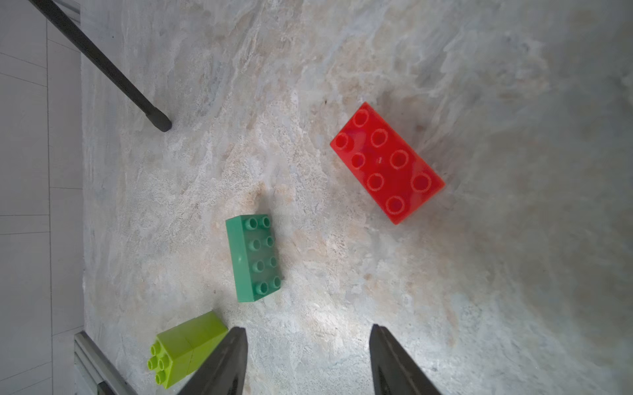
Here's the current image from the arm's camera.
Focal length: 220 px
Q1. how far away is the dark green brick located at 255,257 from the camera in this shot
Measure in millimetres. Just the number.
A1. 178

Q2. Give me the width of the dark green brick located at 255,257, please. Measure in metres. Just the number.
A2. 0.035

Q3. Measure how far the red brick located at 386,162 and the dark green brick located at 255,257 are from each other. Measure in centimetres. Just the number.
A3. 11.8

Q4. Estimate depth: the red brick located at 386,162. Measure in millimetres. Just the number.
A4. 126

